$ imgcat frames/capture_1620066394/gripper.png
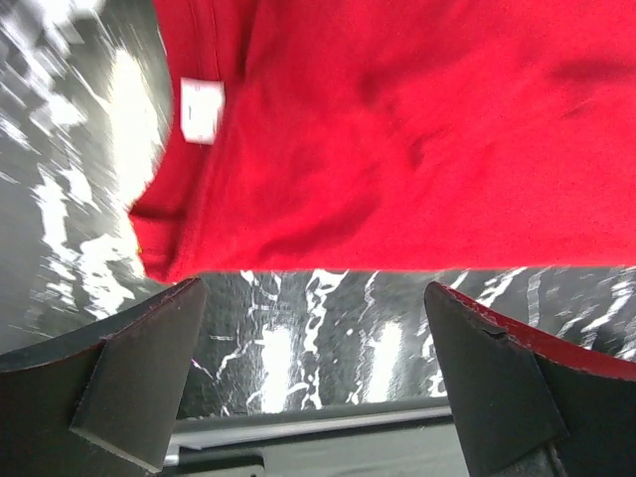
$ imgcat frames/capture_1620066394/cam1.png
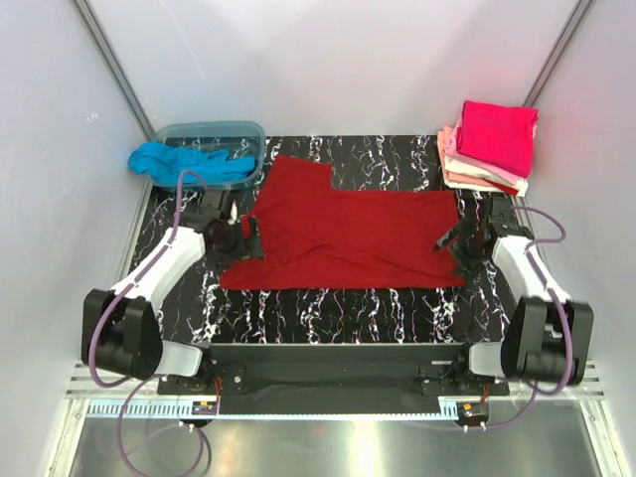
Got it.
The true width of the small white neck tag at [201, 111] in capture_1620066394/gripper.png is 2.2 centimeters.
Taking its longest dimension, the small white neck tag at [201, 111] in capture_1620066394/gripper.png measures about 3.2 centimeters.
